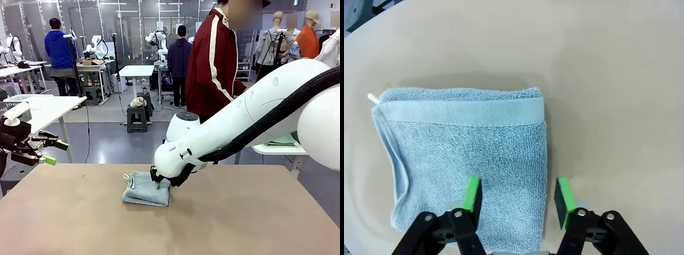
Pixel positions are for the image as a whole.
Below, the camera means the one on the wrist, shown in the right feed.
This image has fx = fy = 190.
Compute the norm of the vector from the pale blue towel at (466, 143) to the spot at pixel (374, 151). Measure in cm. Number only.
18.5

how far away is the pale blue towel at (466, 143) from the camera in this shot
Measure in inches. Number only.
5.7

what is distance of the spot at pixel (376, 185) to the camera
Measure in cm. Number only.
23.9

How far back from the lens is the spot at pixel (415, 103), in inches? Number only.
5.5

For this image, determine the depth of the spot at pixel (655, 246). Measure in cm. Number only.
15.4

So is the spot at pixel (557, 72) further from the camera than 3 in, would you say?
yes

